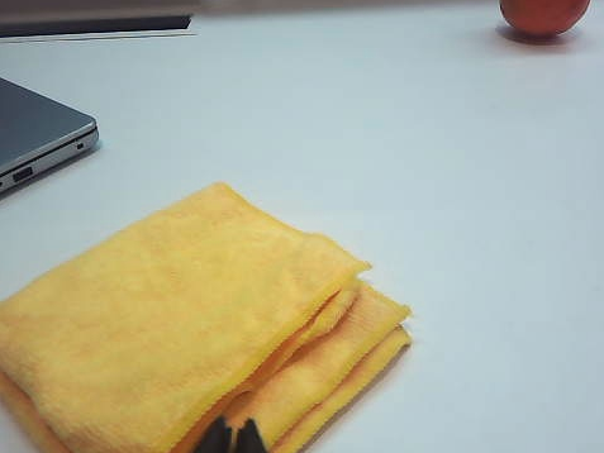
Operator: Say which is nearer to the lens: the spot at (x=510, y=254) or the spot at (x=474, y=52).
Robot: spot at (x=510, y=254)
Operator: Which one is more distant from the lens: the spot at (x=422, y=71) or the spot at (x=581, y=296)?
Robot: spot at (x=422, y=71)
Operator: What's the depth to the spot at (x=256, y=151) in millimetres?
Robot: 408
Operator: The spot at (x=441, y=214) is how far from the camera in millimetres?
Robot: 340
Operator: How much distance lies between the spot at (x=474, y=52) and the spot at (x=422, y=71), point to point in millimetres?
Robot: 62
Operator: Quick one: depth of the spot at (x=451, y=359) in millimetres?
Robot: 257
